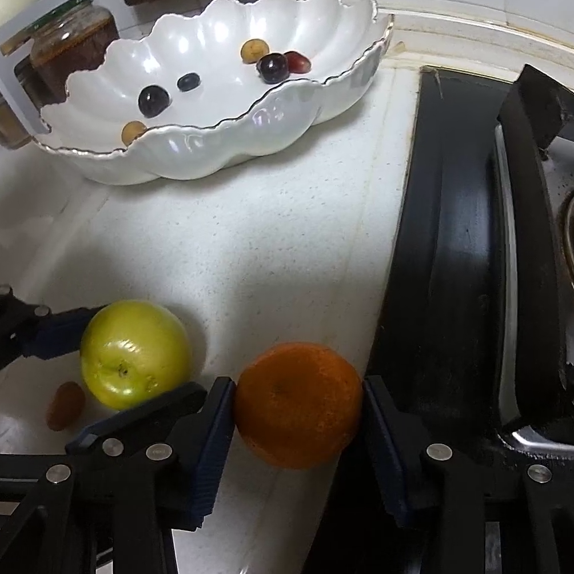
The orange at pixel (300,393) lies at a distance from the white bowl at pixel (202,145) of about 0.12 m.
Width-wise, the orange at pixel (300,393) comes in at 0.04 m.
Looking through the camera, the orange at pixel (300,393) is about 0.10 m away.
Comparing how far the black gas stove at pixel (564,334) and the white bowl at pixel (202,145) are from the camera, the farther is the white bowl.
